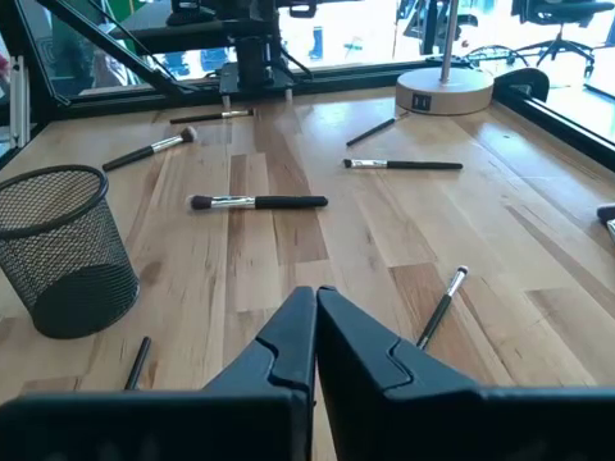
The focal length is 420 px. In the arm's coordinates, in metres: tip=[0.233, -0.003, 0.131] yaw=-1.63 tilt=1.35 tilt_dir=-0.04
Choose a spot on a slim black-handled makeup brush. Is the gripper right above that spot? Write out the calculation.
Slim black-handled makeup brush: pixel (613, 211)
Spot straight below the gripper: below the picture
Gap right in the picture ≈ 0.261 m
Gap up in the picture ≈ 0.224 m
Picture right, in the arm's axes = (cos(yaw), sin(yaw)) = (cos(-1.63), sin(-1.63)) = (-0.059, -0.998)
Picture up, in the arm's axes = (-sin(yaw), cos(yaw)) = (0.998, -0.059)
Move = gap right × picture right + gap up × picture up = 0.261 × (-0.059, -0.998) + 0.224 × (0.998, -0.059) = (0.208, -0.274) m
Target = tip + move = (0.233, -0.003) + (0.208, -0.274) = (0.441, -0.277) m
Distance to move = √(0.208² + (-0.274)²) = 0.344 m
Lined up (within 0.02 m)? 0.344 ≥ 0.02, so no
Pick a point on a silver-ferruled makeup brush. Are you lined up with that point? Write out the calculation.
Silver-ferruled makeup brush: pixel (200, 202)
Spot straight below the gripper: below the picture
Gap right in the picture ≈ -0.109 m
Gap up in the picture ≈ 0.295 m
Picture right, in the arm's axes = (cos(yaw), sin(yaw)) = (cos(-1.63), sin(-1.63)) = (-0.059, -0.998)
Picture up, in the arm's axes = (-sin(yaw), cos(yaw)) = (0.998, -0.059)
Move = gap right × picture right + gap up × picture up = -0.109 × (-0.059, -0.998) + 0.295 × (0.998, -0.059) = (0.301, 0.091) m
Target = tip + move = (0.233, -0.003) + (0.301, 0.091) = (0.534, 0.088) m
Distance to move = √(0.301² + 0.091²) = 0.314 m
Lined up (within 0.02 m)? 0.314 ≥ 0.02, so no
